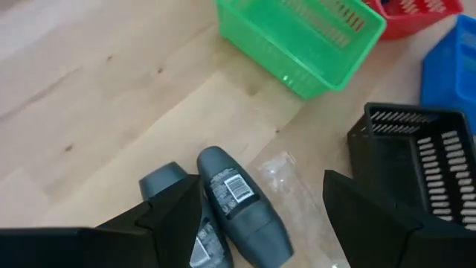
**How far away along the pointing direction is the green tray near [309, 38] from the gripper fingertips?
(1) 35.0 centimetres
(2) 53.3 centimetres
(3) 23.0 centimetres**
3

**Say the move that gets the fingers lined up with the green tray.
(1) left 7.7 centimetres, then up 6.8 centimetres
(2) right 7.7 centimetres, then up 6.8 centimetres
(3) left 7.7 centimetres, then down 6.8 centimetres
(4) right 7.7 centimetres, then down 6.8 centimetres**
2

